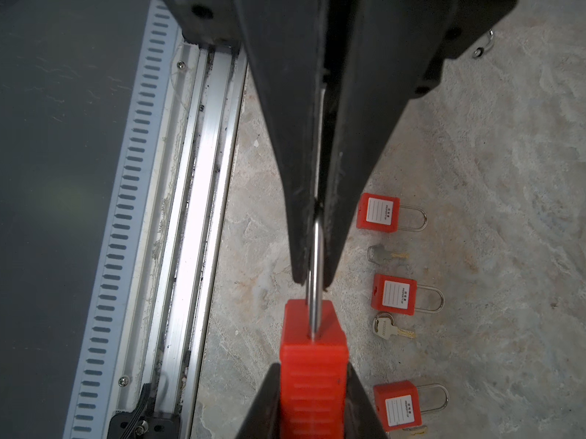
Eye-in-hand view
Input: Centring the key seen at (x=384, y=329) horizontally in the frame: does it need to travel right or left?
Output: Left.
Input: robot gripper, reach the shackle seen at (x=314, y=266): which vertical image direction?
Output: Up.
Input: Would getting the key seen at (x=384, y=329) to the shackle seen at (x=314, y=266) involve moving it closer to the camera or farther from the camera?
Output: Closer.
